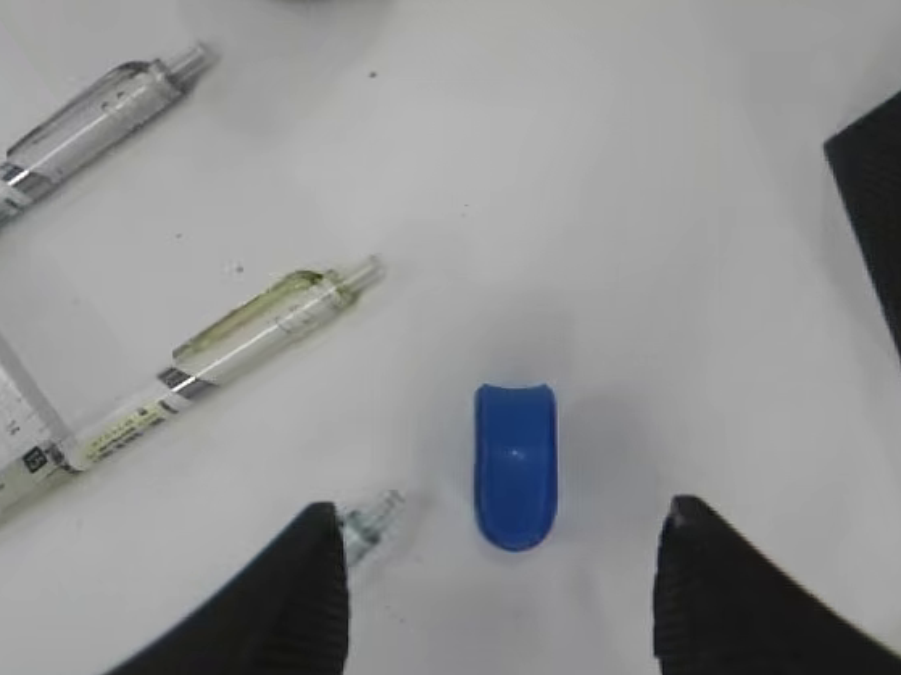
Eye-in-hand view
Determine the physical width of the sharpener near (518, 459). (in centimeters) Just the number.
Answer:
1.9
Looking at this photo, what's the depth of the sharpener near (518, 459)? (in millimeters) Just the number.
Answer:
182
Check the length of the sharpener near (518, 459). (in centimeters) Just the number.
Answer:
3.9
